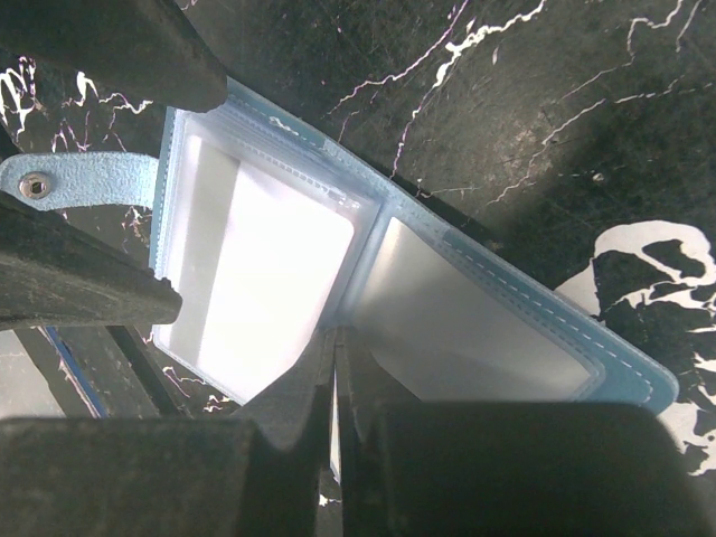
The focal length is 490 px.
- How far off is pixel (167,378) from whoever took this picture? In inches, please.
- 9.3 in.
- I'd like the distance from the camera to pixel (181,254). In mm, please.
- 155 mm.
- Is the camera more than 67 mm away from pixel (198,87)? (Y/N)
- Y.
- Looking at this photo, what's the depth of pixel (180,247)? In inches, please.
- 6.1 in.
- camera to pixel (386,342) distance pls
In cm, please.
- 13.9 cm.
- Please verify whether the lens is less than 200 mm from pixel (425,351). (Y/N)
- Y.
